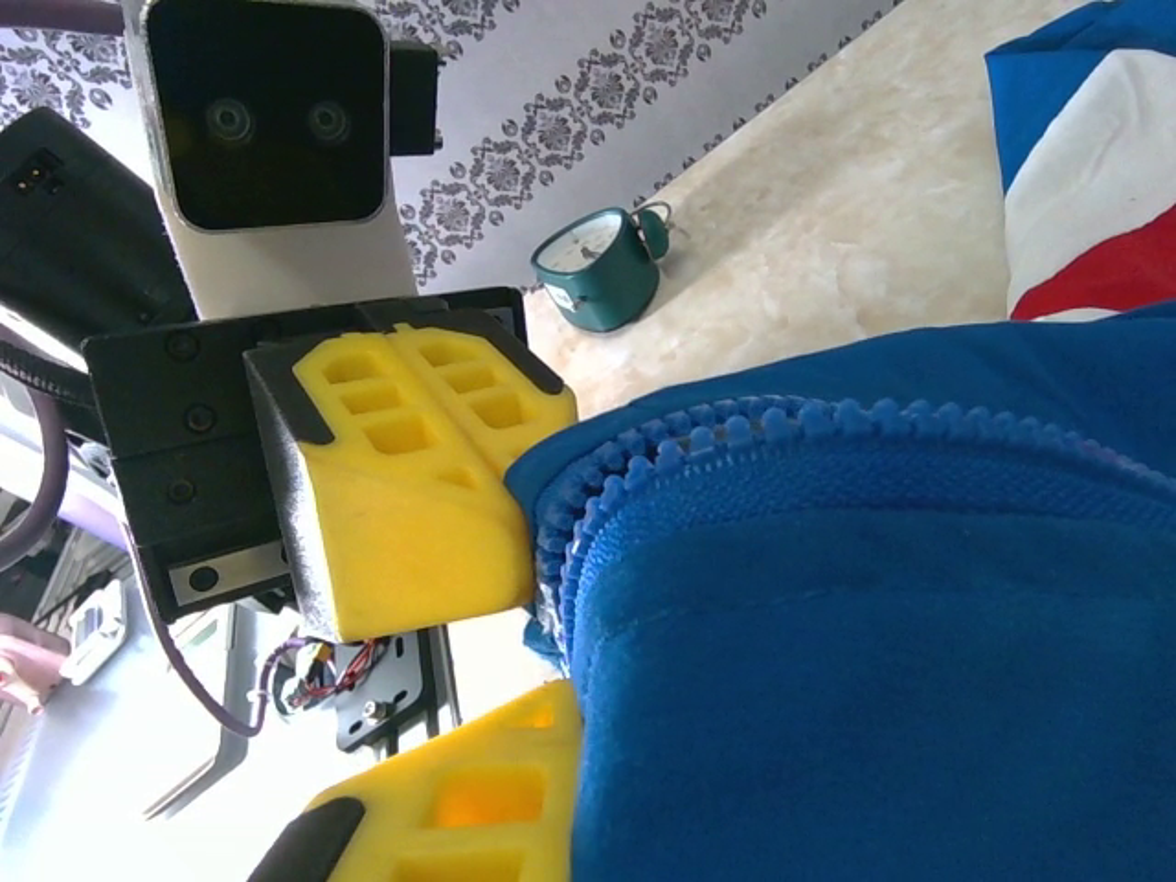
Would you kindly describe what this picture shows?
A robot gripper with yellow fingers is at the edge of a blue zippered fabric item, with a patterned wall and a marbled surface behind it.

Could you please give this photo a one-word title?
Gripping

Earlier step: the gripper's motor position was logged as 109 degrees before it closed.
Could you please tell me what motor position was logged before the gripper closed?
109 degrees

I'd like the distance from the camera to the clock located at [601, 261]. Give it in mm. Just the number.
493

